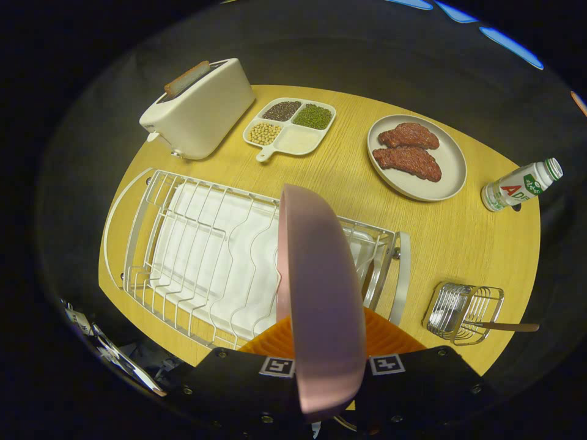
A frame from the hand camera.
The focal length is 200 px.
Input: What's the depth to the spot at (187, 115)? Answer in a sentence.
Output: Looking through the camera, the spot at (187, 115) is about 10.0 inches away.
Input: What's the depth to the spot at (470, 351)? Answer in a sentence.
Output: Looking through the camera, the spot at (470, 351) is about 7.2 inches away.
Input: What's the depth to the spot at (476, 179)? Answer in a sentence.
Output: Looking through the camera, the spot at (476, 179) is about 10.7 inches away.
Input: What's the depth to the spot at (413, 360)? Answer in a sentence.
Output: Looking through the camera, the spot at (413, 360) is about 2.0 inches away.
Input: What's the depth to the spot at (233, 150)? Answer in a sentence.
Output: Looking through the camera, the spot at (233, 150) is about 14.6 inches away.
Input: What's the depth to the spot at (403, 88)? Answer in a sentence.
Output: Looking through the camera, the spot at (403, 88) is about 11.9 inches away.
